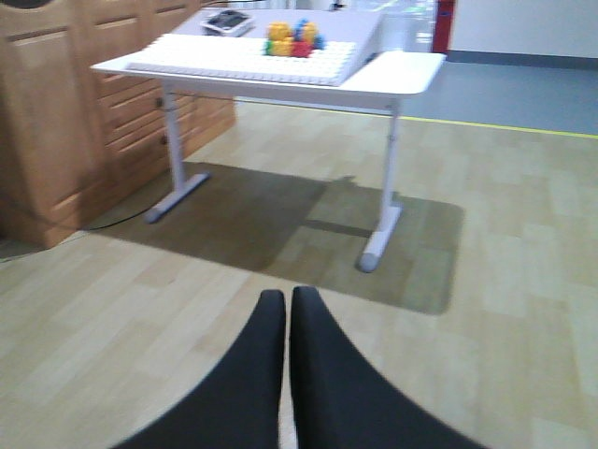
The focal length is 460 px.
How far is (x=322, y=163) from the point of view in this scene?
2452 mm

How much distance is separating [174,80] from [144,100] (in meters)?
0.62

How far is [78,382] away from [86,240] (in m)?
0.71

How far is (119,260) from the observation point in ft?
5.56

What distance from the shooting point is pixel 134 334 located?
1376 mm

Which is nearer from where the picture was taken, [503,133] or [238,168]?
[238,168]

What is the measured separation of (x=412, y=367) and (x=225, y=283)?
65.6 centimetres

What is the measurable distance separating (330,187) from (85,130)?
1.09m

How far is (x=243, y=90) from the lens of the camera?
1.53 metres

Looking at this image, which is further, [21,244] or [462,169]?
[462,169]

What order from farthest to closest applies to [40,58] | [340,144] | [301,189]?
[340,144]
[301,189]
[40,58]

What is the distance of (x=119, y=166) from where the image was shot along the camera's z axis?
6.722 ft

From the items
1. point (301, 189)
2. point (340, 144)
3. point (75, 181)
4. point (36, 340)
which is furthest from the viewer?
point (340, 144)

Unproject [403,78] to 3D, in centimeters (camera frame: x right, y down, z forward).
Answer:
(34.6, -38.5, 140.0)

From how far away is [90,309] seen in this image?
4.844ft

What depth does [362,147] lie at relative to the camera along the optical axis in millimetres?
2633

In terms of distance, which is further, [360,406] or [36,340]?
[36,340]

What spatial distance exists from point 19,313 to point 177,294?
488 mm

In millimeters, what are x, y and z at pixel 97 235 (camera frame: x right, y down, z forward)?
(-761, 119, 1847)

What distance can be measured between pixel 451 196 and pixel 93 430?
1.66 meters

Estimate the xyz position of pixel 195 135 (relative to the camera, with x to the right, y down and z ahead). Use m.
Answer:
(-0.516, -0.390, 2.565)

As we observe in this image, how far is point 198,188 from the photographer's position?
2.20 metres

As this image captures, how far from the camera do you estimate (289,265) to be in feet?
5.44
